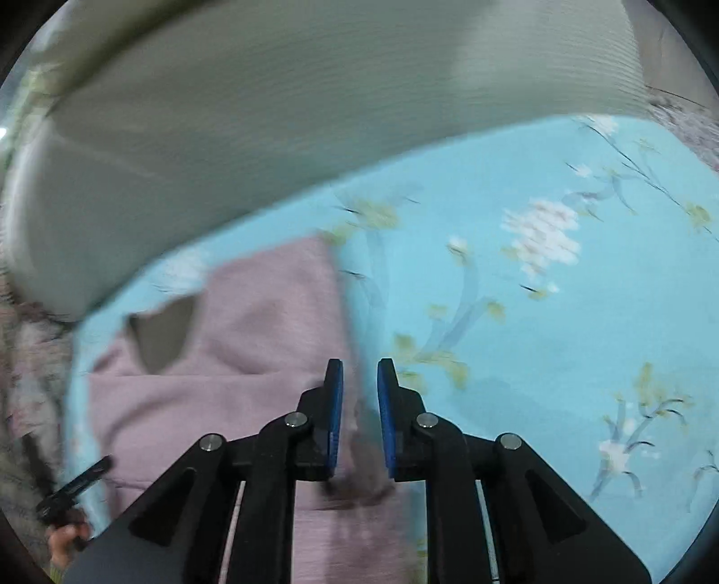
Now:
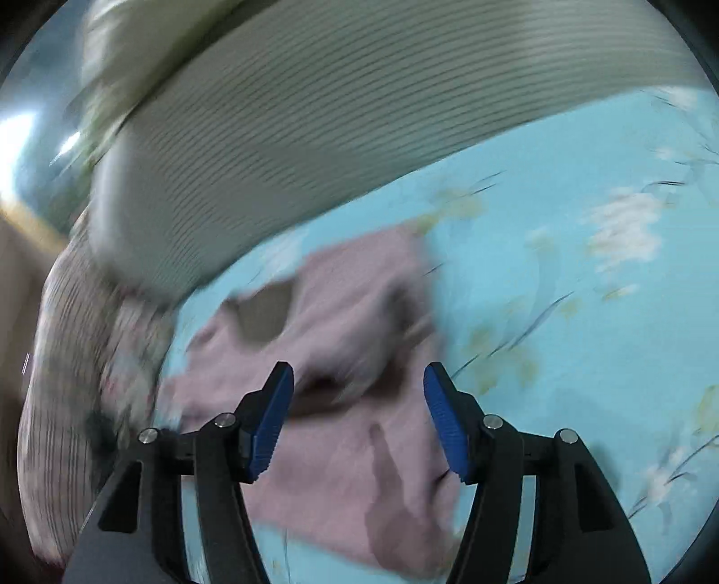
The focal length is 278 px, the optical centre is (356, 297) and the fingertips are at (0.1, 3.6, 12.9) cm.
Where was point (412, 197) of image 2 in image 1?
[323, 209]
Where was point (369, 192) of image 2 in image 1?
[276, 205]
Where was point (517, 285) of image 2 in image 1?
[440, 289]
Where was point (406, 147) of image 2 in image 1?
[320, 161]
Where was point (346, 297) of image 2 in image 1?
[255, 309]
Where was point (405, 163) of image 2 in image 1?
[317, 177]
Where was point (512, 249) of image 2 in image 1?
[432, 255]
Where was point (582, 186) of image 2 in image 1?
[500, 200]
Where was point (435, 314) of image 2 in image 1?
[354, 320]
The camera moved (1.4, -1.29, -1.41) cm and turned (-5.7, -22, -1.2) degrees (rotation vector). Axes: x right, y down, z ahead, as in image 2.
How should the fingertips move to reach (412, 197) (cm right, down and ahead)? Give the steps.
In image 1: (323, 209)
Lens distortion: too large to triangulate
Depth by eye ~ 25.0 cm
Right of the camera ~ 5.4 cm
Down from the camera ~ -9.6 cm
From the fingertips = (right, down, depth) - fingertips = (5.4, -9.6, 25.0) - (0.1, 3.6, 12.9) = (5.3, -13.2, 12.1) cm
Would the fingertips close on that exact spot? no
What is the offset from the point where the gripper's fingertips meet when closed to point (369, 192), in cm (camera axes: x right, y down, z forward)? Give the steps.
In image 1: (276, 205)
Lens distortion: too large to triangulate
Depth by eye ~ 29.8 cm
Right of the camera ~ 1.4 cm
Down from the camera ~ -11.9 cm
From the fingertips = (right, down, depth) - fingertips = (1.4, -11.9, 29.8) - (0.1, 3.6, 12.9) = (1.3, -15.5, 16.9) cm
Would the fingertips close on that exact spot? no
